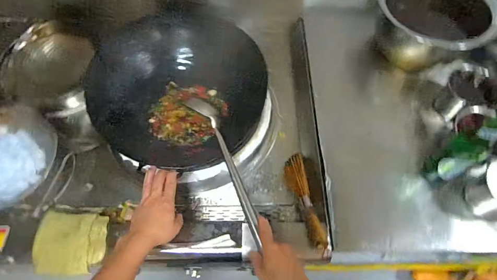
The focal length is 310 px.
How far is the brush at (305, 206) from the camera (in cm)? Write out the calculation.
Edge pixels: (292, 154), (322, 249)
Actual size parallel to the image plane ~ 22.7 cm
Size in pixels = sqrt((322 - 292)**2 + (249 - 154)**2) = 100 px
Distance from the camera = focal length * actual size / size in pixels = 310 * 22.7 / 100 = 70.4 cm
